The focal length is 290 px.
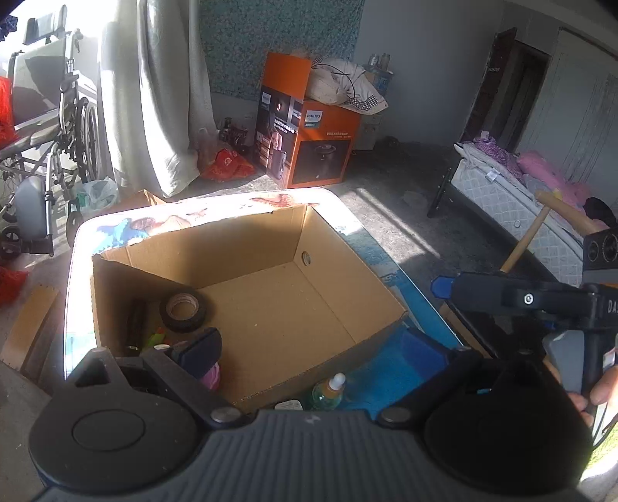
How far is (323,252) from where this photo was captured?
16.13 inches

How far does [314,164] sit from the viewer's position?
5.112 ft

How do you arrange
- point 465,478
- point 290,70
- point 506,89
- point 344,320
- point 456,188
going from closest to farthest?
1. point 465,478
2. point 344,320
3. point 290,70
4. point 456,188
5. point 506,89

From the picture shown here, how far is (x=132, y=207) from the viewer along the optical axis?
1130 mm

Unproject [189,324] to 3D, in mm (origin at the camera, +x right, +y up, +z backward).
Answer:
(-157, -79, -345)

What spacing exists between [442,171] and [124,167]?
2582 millimetres

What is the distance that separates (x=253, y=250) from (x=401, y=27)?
2608 mm

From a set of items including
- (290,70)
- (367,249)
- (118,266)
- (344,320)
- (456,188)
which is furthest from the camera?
(456,188)

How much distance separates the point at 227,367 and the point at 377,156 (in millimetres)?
2360

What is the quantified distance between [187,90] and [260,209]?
3.053ft

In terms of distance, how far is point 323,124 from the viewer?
4.557ft

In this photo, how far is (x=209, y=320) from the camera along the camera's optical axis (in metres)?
0.37

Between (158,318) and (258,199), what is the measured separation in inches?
13.81

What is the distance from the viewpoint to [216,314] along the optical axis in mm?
383

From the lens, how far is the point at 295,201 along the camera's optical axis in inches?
24.90

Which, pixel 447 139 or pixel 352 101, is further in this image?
pixel 447 139

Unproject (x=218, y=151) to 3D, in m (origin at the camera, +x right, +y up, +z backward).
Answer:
(-0.511, 0.614, -1.442)

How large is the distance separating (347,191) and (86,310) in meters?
1.61

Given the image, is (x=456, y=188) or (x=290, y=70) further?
(x=456, y=188)

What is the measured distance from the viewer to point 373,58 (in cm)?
183.9

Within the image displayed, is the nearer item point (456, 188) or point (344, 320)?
point (344, 320)

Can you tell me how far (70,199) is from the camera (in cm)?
88.5

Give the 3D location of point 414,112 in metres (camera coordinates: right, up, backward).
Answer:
(1.076, 1.575, -2.557)
